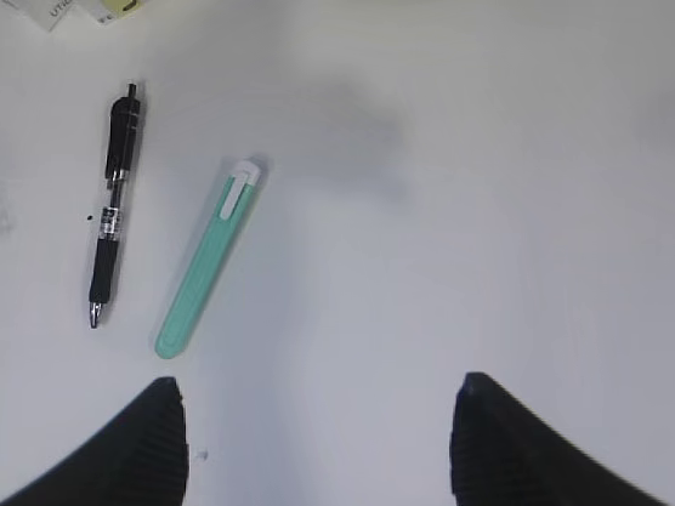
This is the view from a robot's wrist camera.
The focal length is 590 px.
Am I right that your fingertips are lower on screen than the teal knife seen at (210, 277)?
Yes.
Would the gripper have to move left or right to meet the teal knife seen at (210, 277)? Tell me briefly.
left
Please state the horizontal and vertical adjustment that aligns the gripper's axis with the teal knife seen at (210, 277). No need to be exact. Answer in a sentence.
The gripper should go 0.06 m to the left and 0.08 m down.
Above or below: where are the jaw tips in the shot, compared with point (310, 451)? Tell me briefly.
In the shot, the jaw tips are above point (310, 451).
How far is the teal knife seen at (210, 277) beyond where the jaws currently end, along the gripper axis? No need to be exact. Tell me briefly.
Close to 0.22 m.
